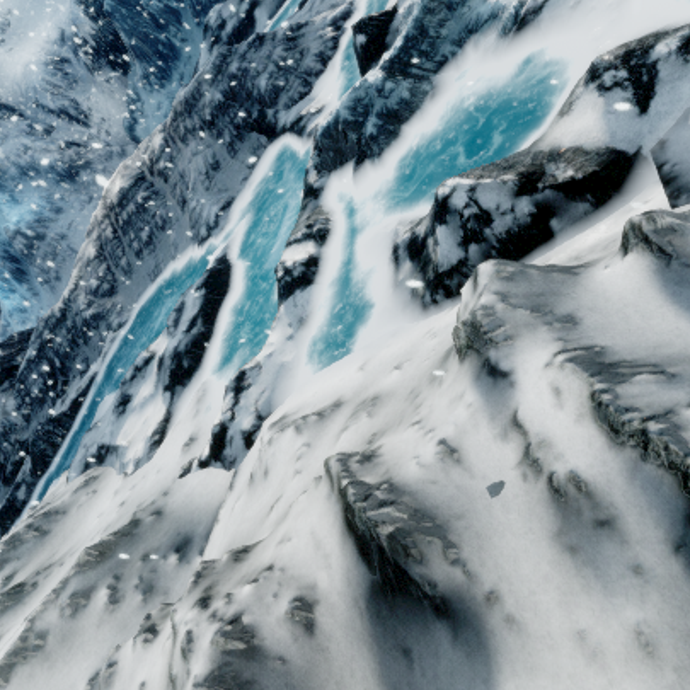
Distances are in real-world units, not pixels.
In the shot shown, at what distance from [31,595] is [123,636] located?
2725 millimetres

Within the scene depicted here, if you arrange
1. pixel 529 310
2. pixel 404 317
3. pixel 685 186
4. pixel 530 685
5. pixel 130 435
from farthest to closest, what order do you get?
1. pixel 130 435
2. pixel 404 317
3. pixel 685 186
4. pixel 529 310
5. pixel 530 685

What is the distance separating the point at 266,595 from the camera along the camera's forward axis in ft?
9.99

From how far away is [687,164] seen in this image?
3.28 m

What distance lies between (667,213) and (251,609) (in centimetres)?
299

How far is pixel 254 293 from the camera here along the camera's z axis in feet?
29.1

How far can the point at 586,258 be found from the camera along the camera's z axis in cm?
339

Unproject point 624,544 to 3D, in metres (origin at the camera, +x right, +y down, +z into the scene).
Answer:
(1.05, 0.75, 1.93)

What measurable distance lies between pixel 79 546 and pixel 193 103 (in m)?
9.36

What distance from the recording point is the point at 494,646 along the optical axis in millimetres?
2188

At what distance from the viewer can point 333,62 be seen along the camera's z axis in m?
10.4

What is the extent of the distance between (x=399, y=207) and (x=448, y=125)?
1179mm

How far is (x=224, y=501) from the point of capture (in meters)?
5.82

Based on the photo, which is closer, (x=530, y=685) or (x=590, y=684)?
(x=590, y=684)

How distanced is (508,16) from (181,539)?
6.61m

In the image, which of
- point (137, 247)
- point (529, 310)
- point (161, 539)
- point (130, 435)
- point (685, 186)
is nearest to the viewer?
point (529, 310)

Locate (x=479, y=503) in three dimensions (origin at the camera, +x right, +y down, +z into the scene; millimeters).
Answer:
(641, 747, 2489)

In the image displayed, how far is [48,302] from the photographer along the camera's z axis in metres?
23.6

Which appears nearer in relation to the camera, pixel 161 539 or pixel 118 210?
pixel 161 539

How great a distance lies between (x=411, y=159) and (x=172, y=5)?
21.0 meters

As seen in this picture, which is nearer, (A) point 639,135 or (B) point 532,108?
(A) point 639,135

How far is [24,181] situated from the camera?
23.9 metres

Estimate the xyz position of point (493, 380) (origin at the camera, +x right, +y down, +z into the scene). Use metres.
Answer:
(0.76, 0.18, 2.68)
